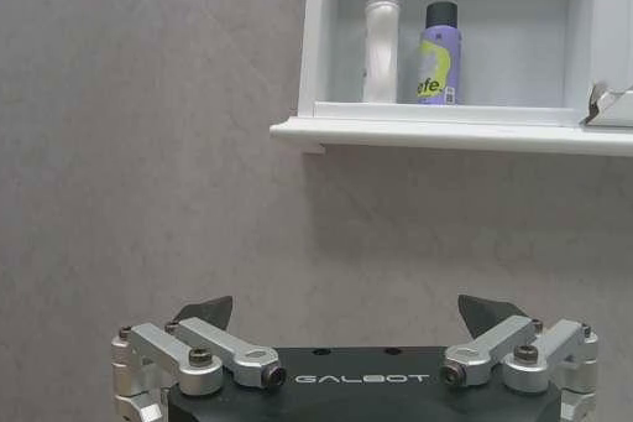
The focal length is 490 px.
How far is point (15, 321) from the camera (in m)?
0.687
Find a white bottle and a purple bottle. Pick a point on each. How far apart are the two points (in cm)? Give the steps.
White bottle: pixel (381, 84), depth ≈ 51.6 cm
Purple bottle: pixel (440, 38), depth ≈ 51.2 cm
Gap in the image plane ≈ 7.9 cm
Depth gap = 51.6 - 51.2 = 0.4 cm
Distance = sqrt(gap in the image plane^2 + depth gap^2) = sqrt(7.9^2 + 0.4^2) = 7.9 cm
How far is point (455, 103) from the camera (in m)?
0.514
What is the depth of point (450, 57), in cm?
51.1
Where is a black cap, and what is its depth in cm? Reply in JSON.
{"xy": [440, 12], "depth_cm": 51.6}
